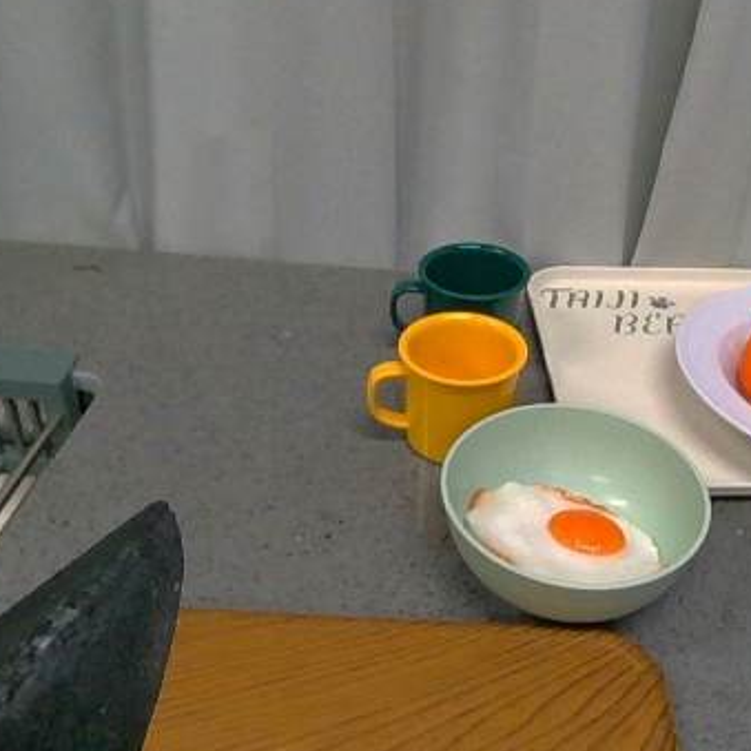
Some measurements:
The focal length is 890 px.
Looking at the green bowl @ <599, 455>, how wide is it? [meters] 0.133
